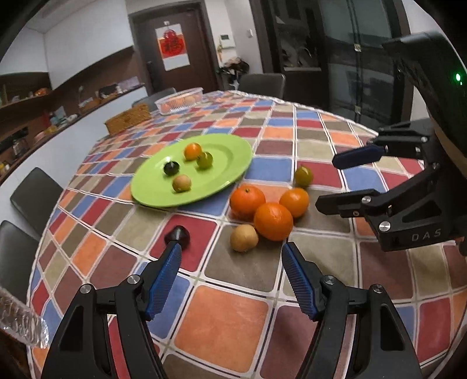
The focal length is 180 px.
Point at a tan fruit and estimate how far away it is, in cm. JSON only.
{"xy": [244, 238], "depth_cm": 16.1}
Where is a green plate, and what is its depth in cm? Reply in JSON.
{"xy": [228, 163], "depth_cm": 29.3}
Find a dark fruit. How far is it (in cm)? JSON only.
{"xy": [177, 235], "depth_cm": 18.0}
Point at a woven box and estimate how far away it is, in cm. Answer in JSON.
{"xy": [128, 118], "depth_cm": 75.8}
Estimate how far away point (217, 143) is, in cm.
34.5
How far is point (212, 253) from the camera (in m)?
0.179
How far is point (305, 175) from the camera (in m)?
0.215
